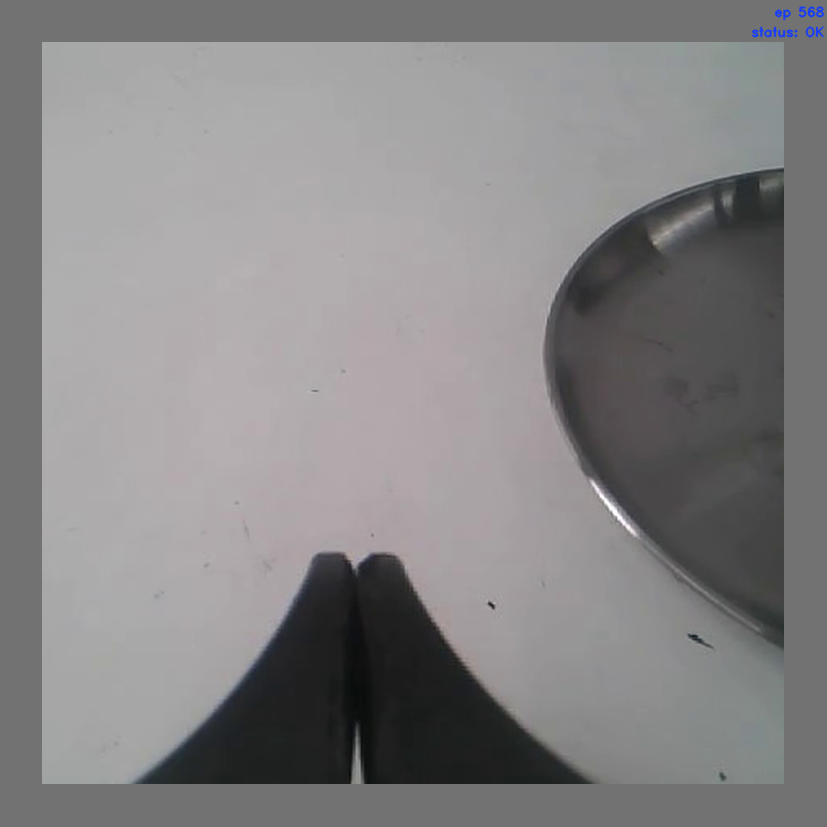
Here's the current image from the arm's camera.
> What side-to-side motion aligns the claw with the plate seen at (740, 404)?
right 13.9 cm
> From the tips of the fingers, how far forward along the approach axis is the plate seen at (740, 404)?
16.8 cm
